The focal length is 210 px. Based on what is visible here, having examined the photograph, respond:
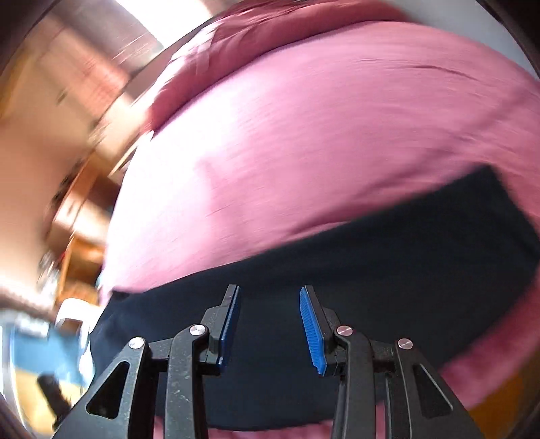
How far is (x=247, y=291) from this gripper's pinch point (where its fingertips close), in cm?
7.8

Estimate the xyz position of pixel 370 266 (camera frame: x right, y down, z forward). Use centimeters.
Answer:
(9.0, 2.7, 16.5)

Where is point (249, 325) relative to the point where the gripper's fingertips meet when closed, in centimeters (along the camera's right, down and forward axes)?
(-1.8, 4.8, 5.4)

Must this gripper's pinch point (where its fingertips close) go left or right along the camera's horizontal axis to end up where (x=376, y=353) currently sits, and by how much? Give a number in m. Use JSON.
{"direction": "right", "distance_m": 0.042}

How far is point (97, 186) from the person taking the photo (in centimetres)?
170.4

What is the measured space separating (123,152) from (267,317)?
202.1 centimetres

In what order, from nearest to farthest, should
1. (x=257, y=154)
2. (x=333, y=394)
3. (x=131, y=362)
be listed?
(x=131, y=362)
(x=333, y=394)
(x=257, y=154)

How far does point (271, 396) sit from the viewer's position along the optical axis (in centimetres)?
14.2

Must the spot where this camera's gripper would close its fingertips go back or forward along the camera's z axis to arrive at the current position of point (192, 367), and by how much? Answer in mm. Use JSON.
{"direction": "back", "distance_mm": 73}

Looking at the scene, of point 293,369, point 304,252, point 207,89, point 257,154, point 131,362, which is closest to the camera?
point 131,362

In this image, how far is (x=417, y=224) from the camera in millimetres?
157

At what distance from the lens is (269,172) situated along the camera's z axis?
27.8 centimetres

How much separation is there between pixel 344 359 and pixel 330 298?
107 millimetres

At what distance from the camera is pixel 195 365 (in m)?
0.058

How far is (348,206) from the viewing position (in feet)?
0.671

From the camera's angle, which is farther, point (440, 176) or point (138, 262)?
point (138, 262)

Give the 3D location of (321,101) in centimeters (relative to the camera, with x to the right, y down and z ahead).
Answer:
(9.6, -24.0, 30.5)

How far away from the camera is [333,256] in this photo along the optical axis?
18.4 cm

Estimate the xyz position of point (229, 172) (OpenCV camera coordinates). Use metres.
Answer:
(-0.063, -0.103, 0.324)

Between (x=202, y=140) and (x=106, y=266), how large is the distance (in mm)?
485

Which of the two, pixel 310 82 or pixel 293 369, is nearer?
pixel 293 369

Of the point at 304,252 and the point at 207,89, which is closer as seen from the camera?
the point at 304,252

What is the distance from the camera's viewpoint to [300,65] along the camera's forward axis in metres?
0.436

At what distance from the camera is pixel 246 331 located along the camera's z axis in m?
0.182

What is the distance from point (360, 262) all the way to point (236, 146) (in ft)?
0.976

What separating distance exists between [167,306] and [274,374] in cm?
16.6

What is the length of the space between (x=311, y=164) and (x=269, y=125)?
0.489ft
